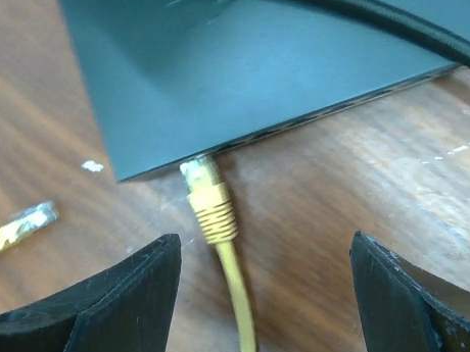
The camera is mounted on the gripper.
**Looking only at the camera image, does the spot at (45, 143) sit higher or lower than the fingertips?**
higher

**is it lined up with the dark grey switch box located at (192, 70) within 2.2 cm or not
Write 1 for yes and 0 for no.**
0

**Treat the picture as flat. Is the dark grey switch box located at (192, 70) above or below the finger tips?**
above

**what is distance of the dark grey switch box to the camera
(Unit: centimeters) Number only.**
14.3

